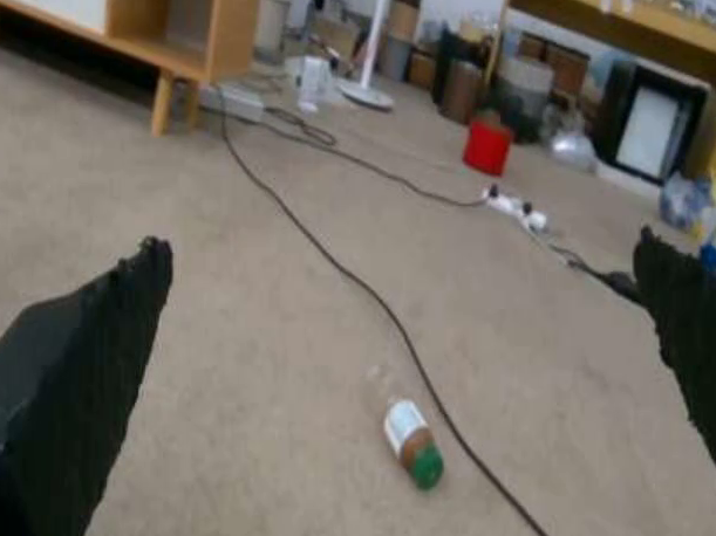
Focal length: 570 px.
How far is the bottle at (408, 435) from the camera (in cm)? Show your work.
Real size: about 16.2 cm
Edge pixels: (374, 369), (435, 485)
Apparent size = sqrt((435 - 374)^2 + (485 - 369)^2) = 131 px
Distance from the camera = focal length * real size / apparent size = 570 * 16.2 / 131 = 70.5 cm
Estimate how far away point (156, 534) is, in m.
0.531
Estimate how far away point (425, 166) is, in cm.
207.0
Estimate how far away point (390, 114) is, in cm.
275.0
